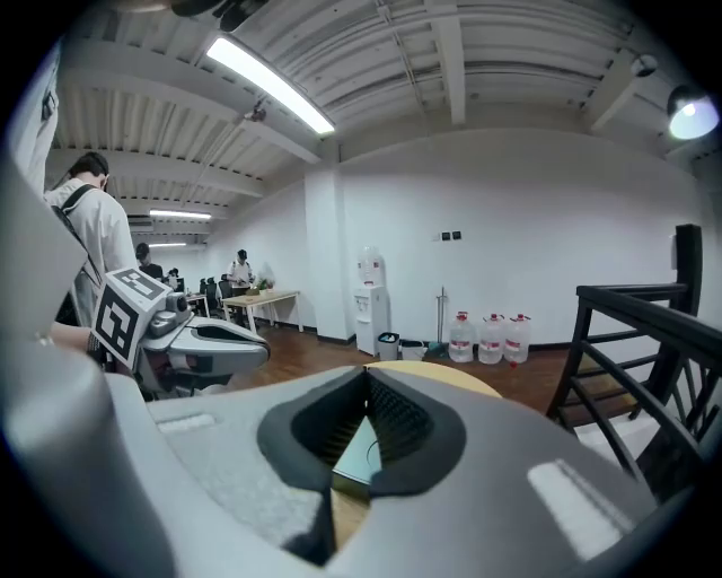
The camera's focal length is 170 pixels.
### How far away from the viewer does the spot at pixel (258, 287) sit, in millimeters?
2307 millimeters.

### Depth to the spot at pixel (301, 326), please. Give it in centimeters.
267.0 centimeters.

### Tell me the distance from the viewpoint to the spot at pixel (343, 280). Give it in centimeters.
199.7 centimeters.

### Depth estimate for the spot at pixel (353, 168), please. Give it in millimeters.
1804 millimeters.

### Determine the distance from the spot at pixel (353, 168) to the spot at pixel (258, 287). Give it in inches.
82.7 inches.

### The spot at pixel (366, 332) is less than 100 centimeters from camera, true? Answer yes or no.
No.

